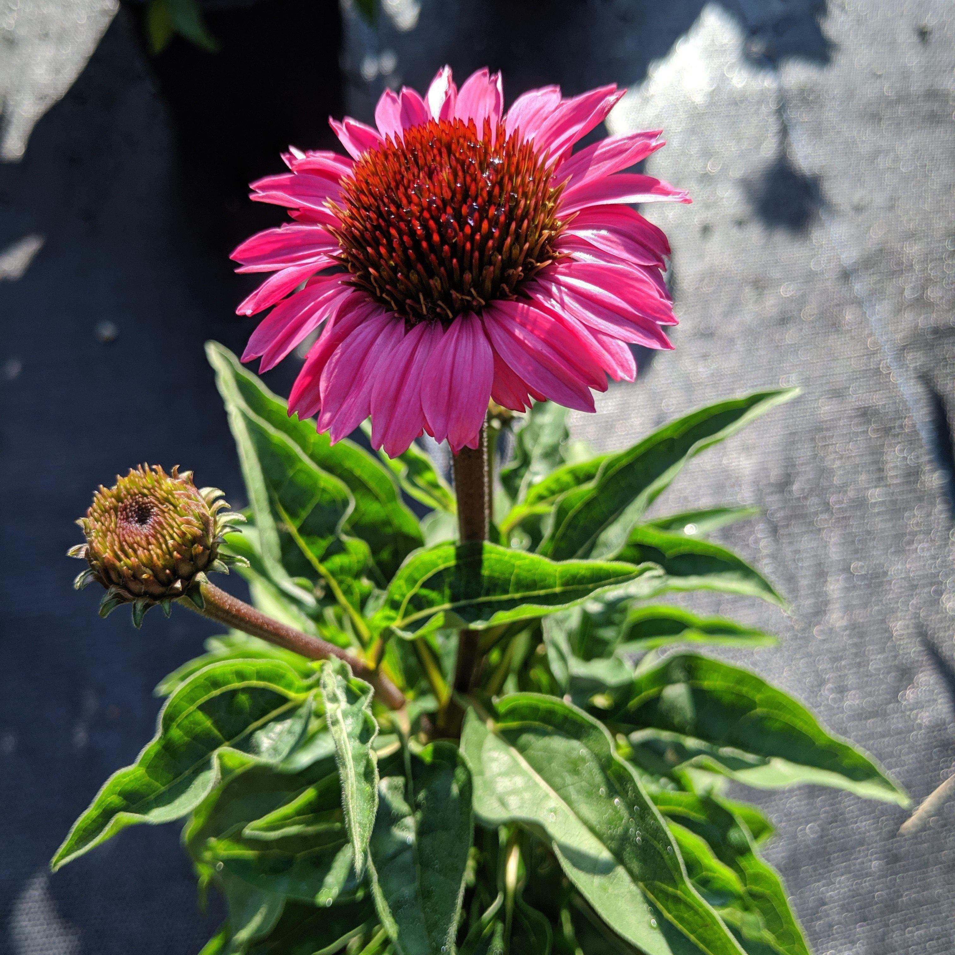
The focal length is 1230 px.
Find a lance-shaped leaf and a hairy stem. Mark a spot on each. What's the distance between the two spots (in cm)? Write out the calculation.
Lance-shaped leaf: at (741, 730), depth: about 33.5 cm
Hairy stem: at (470, 531), depth: about 28.9 cm
Offset across the image: about 9.3 cm
Depth offset = 33.5 - 28.9 = 4.6 cm
Straight-line distance = sqrt(offset across the image^2 + depth offset^2) = sqrt(9.3^2 + 4.6^2) = 10.4 cm
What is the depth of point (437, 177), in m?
0.269
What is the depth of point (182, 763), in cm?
27.3
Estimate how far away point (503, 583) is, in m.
0.284
